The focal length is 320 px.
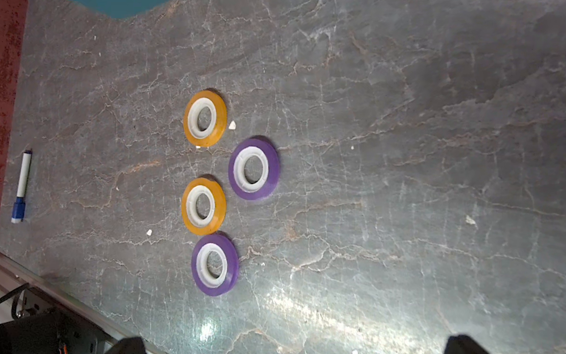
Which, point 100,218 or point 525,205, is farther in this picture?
point 100,218

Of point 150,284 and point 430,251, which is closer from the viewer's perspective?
point 430,251

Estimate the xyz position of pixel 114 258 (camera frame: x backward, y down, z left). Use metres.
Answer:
(-0.408, 0.095, 0.211)

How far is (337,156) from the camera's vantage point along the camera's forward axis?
0.865ft

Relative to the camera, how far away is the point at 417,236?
9.04 inches

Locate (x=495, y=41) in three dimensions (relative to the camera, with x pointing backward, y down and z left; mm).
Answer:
(-211, -84, -142)

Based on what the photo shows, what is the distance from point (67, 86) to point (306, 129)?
415mm

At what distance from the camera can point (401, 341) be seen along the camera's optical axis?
0.758 feet

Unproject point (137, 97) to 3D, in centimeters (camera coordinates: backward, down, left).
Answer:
(-40.4, -9.3, 18.1)

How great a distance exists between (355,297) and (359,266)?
0.076ft

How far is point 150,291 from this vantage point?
0.37 metres

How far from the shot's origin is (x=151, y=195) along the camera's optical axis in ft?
1.24

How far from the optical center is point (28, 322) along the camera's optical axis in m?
0.42

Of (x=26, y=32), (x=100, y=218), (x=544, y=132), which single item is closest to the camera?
(x=544, y=132)

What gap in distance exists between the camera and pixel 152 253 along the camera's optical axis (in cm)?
37.1

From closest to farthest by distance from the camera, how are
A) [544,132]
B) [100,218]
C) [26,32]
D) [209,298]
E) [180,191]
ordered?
[544,132] < [209,298] < [180,191] < [100,218] < [26,32]

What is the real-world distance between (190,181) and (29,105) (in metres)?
0.41

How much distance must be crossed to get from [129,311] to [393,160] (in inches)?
13.50

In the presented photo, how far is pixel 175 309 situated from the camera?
348 mm

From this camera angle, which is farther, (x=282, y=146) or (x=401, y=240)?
(x=282, y=146)

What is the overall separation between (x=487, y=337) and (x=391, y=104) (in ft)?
0.52

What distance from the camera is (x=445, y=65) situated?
0.23 meters

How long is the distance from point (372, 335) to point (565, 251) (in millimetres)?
133
